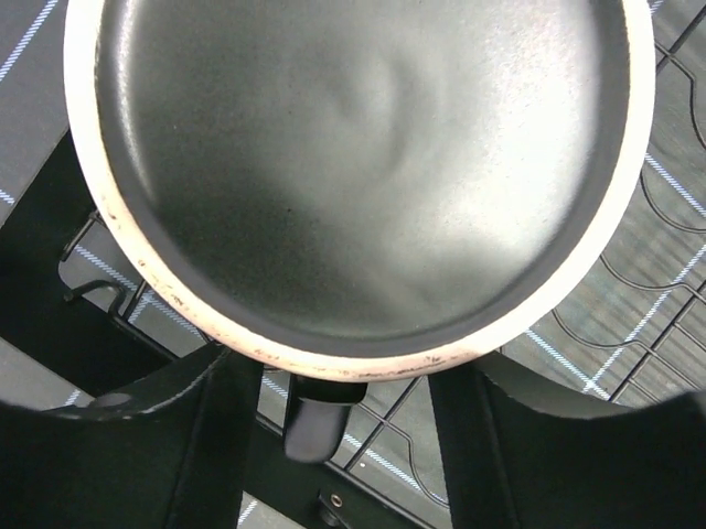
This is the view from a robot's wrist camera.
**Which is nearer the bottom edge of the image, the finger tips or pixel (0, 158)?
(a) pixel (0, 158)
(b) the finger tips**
(b)

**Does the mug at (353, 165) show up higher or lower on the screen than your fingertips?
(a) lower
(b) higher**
(b)

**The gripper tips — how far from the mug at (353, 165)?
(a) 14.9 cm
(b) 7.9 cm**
(b)

